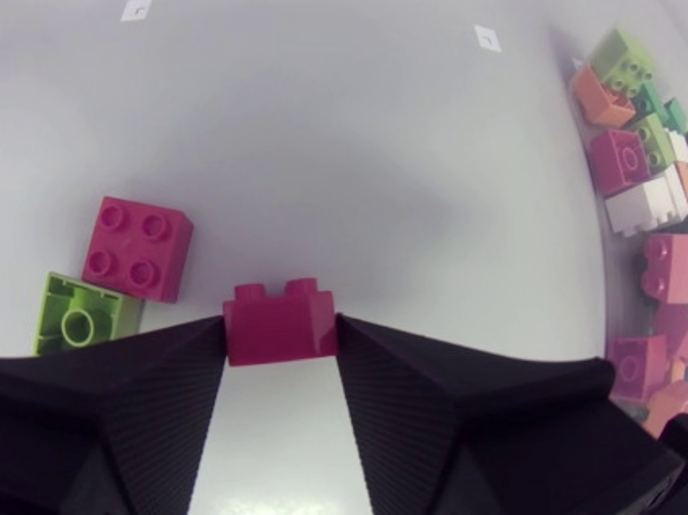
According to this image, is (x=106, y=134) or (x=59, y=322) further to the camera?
(x=106, y=134)

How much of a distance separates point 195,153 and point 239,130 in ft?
0.067

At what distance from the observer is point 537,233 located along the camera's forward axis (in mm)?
161

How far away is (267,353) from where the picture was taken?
0.412 feet

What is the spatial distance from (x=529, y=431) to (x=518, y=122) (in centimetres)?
16.3

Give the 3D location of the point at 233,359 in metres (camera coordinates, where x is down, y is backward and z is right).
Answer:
(0.037, -0.124, -0.038)

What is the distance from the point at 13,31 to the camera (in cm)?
12.4

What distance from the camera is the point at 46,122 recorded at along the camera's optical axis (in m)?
0.123

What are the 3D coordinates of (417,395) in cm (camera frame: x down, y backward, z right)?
(2.8, -7.1, 1.6)

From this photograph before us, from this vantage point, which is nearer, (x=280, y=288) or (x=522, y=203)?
(x=280, y=288)

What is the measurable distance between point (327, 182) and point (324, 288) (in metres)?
0.042

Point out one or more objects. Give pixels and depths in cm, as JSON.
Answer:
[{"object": "magenta brick", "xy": [280, 322], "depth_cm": 12.7}]

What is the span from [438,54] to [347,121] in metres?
0.070

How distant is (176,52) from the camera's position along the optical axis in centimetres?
14.1

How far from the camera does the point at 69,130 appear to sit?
0.126 metres

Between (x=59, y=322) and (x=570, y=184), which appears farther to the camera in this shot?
(x=570, y=184)

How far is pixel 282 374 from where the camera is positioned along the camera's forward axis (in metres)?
0.130

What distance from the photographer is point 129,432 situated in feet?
0.180
